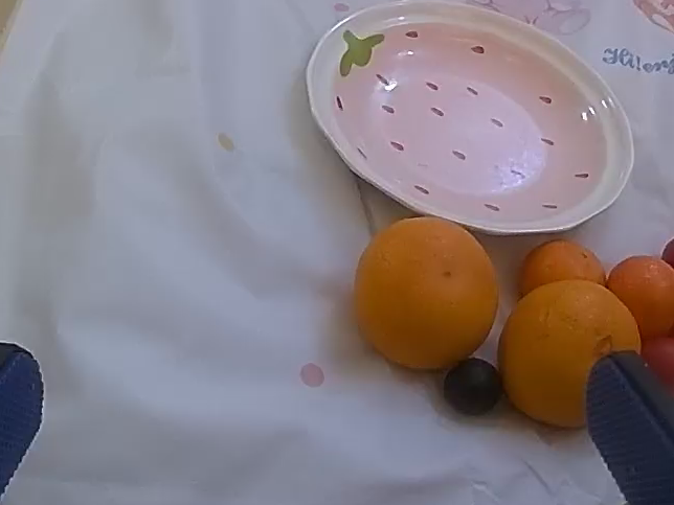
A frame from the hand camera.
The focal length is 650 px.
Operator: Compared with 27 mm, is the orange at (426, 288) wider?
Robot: Yes.
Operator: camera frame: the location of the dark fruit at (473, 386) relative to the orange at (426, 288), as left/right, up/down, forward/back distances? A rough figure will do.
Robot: Right: 20 mm, down: 41 mm and back: 2 mm.
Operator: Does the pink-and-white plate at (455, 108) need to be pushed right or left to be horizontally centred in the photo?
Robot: Left.
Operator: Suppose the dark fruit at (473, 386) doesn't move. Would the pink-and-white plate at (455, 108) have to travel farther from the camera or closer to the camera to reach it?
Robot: Closer.
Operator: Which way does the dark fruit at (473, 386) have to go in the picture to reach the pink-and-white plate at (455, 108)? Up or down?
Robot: Up.
